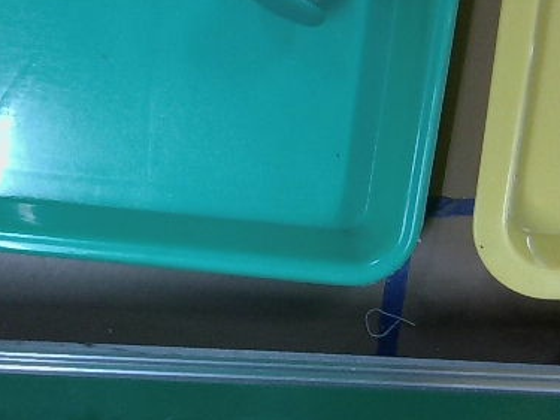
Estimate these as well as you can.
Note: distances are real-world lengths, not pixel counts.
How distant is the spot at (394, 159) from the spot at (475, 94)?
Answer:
1.9 inches
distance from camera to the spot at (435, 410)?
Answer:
10.9 inches
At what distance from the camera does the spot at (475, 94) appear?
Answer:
12.6 inches
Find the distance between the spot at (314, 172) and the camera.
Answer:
12.8 inches
